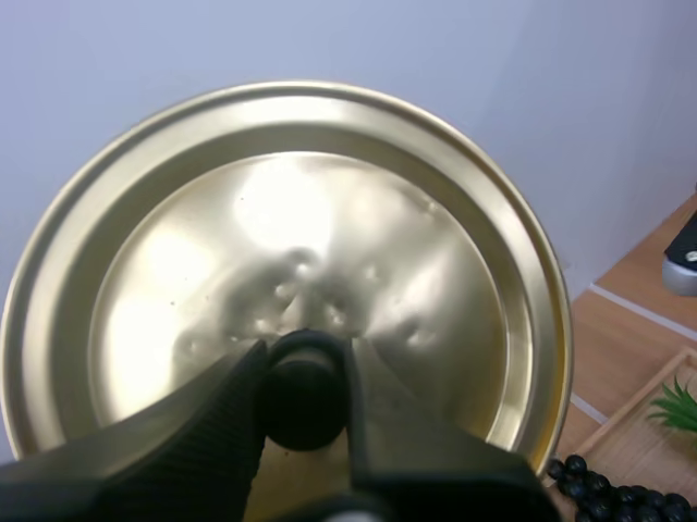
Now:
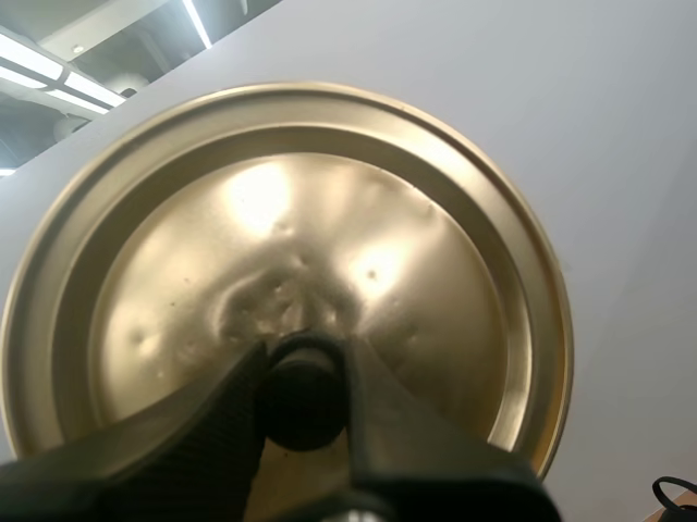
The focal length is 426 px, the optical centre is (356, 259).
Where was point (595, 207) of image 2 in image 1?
[446, 32]
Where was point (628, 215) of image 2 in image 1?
[483, 52]
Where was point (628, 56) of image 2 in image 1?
out of view
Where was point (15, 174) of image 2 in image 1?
out of view
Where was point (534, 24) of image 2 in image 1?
out of view
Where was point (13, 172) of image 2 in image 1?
out of view
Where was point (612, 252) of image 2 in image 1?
[461, 101]
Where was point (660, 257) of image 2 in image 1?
[509, 113]
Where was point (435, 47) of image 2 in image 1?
out of view
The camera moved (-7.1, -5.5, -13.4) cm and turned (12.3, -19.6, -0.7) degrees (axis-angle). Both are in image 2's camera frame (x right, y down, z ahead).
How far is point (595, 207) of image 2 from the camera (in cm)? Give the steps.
Same point in image 1: (446, 32)
Lens distortion: small
With the camera's turn undone = (446, 32) rotated by (-12.3, 19.6, 0.7) degrees = (603, 119)
Parallax in y = 119 - 207 = -88 px
Pixels from centre = 119 - 259 = -140 px
Depth = (focal length × move down - pixels from centre × move ahead) / parallax = (426 × (-5.5) - (-140) × (-13.4)) / (-88) = (-2343 - 1876) / (-88) = -4219 / (-88) = 47.9 cm
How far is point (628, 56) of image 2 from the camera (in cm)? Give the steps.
Same point in image 1: out of view, so can't triangulate
Estimated depth ≈ 44.8 cm
